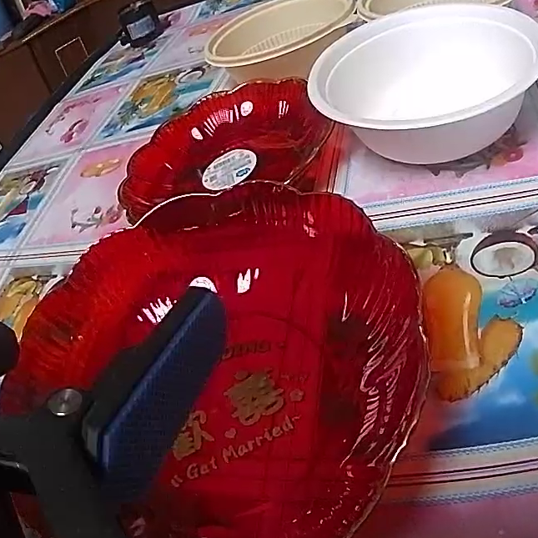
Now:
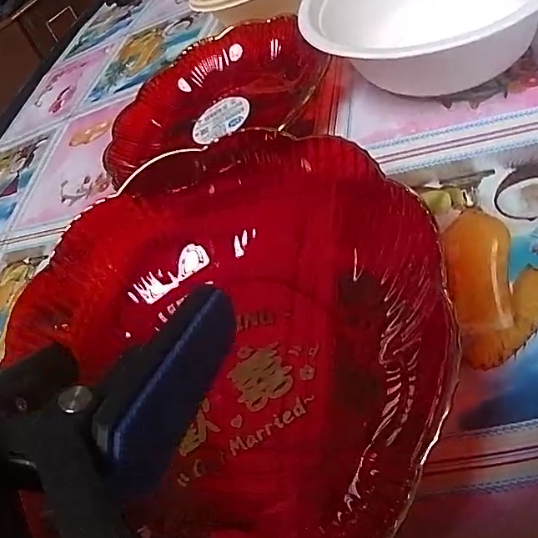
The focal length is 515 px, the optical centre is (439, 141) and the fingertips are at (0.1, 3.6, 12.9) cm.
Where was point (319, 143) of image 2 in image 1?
[321, 198]
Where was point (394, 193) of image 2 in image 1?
[383, 246]
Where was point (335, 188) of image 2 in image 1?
[332, 240]
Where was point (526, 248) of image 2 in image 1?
[495, 301]
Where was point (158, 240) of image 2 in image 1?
[168, 272]
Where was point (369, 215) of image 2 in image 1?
[359, 264]
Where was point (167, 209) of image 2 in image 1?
[178, 245]
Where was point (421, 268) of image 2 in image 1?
[403, 311]
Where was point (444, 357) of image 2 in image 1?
[414, 379]
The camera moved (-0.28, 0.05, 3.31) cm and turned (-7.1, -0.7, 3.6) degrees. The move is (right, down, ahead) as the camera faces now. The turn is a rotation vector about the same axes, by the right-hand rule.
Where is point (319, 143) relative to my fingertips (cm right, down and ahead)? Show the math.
In image 1: (321, 198)
Lens distortion: small
Corrected for the turn = (321, 198) rotated by (7.1, 0.7, -3.6) degrees = (330, 141)
Shift in x = 330 − 319 = 11 px
Pixels from centre = 330 − 439 = -109 px
Depth = (focal length × move right − pixels from centre × move ahead) ÷ shift = (515 × (-0.28) − (-109) × 3.31) ÷ 11 = (-144.2 − (-360.79)) ÷ 11 = 216.59 ÷ 11 = 19.7 cm
Right of the camera = (x − centre x) × depth ÷ focal length = (319 − 439) × 19.7 ÷ 515 = -4.6 cm
Down from the camera = (y − centre y) × depth ÷ focal length = (143 − 141) × 19.7 ÷ 515 = 0.1 cm
From the fingertips = (right, down, depth) − fingertips = (-4.6, 0.1, 19.7) − (0.1, 3.6, 12.9) = (-4.7, -3.5, 6.8) cm
If I closed now, would that point be between the fingertips? no
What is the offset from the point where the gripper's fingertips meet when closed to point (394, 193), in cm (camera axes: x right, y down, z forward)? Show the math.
In image 1: (383, 246)
Lens distortion: small
Corrected for the turn = (383, 246) rotated by (7.1, 0.7, -3.6) degrees = (395, 184)
Shift in y = 184 − 193 = -9 px, too small to triangulate
Depth by eye ≈ 17.6 cm
Right of the camera = (x − centre x) × depth ÷ focal length = (394 − 439) × 17.6 ÷ 515 = -1.5 cm
Down from the camera = (y − centre y) × depth ÷ focal length = (193 − 141) × 17.6 ÷ 515 = 1.8 cm
From the fingertips = (right, down, depth) − fingertips = (-1.5, 1.8, 17.6) − (0.1, 3.6, 12.9) = (-1.6, -1.8, 4.7) cm
If I closed now, would that point be between the fingertips? no
